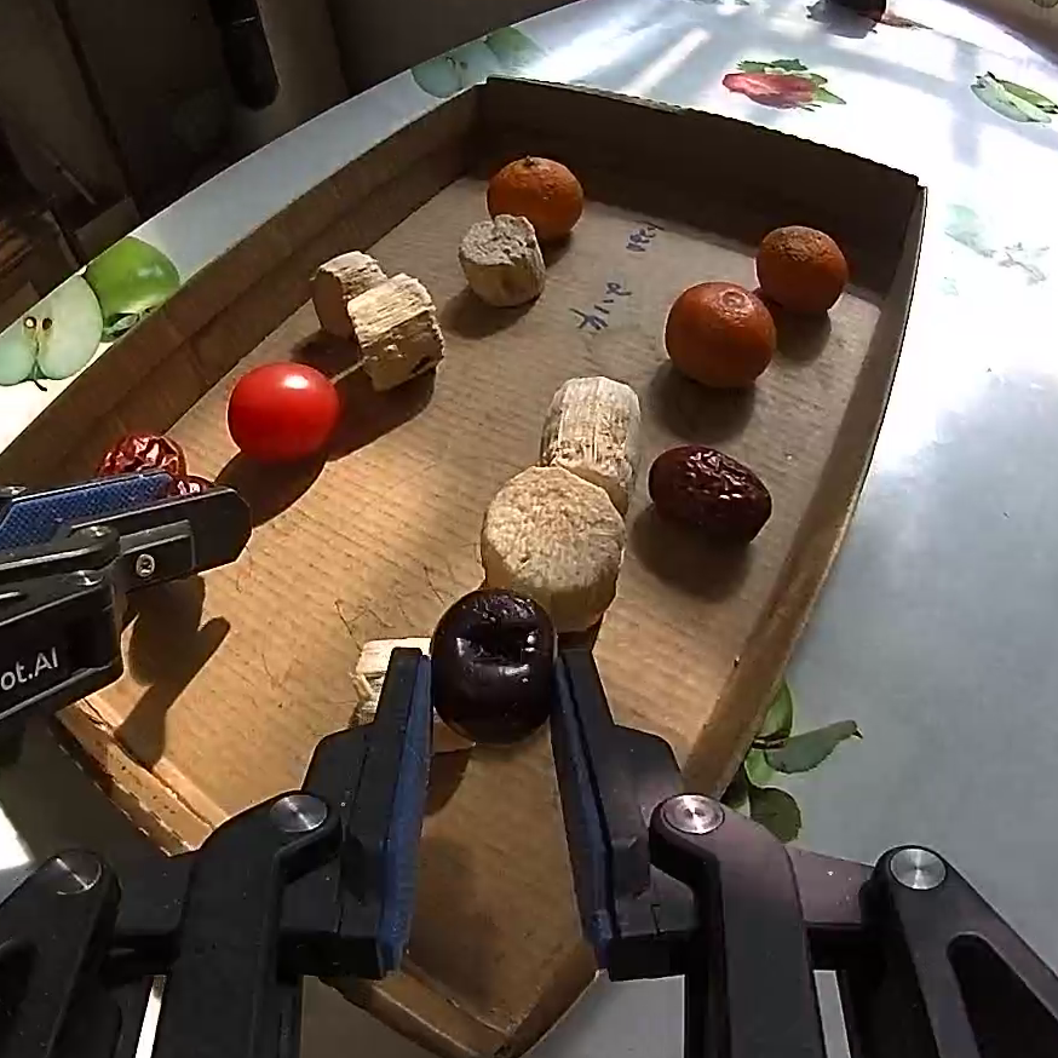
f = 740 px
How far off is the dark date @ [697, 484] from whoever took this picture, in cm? 17.4
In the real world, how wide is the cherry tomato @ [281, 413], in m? 0.033
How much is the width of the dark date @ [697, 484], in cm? 1.9
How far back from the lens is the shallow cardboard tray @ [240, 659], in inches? 7.0
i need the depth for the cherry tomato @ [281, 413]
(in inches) 7.9
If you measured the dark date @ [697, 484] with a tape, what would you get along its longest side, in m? 0.032
